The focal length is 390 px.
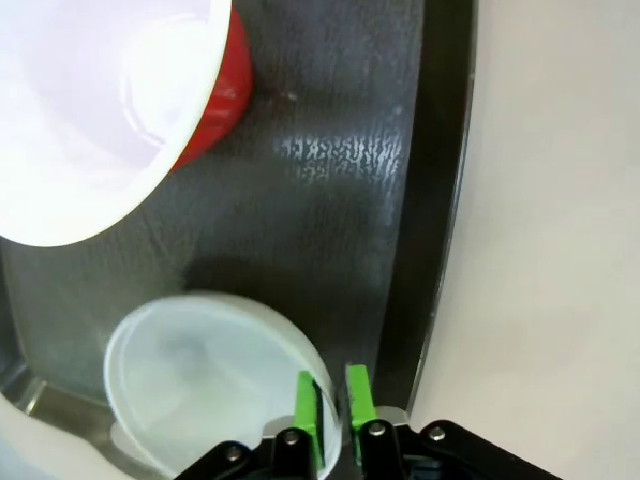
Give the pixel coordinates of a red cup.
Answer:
(227, 96)

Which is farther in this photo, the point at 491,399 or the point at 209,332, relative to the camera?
the point at 491,399

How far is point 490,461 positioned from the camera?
75 mm

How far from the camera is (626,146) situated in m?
0.175

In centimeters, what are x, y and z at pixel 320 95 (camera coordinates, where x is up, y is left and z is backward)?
(6.2, 0.0, -16.1)

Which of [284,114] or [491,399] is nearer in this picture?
[284,114]

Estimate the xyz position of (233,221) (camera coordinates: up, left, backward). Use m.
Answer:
(0.009, 0.040, -0.175)

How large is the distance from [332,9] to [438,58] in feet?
0.170

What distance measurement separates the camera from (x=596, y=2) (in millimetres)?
148

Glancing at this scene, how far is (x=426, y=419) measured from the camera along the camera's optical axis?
0.219 m

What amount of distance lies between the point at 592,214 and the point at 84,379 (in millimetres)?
318

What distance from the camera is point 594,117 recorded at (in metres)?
0.169

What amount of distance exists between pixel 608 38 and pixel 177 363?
28.4 cm

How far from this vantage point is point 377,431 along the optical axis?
0.306 feet

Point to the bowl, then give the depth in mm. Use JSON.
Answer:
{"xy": [195, 374], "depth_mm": 162}

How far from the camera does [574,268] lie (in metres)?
0.195

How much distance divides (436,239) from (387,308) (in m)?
0.042

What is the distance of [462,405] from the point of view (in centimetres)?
21.9
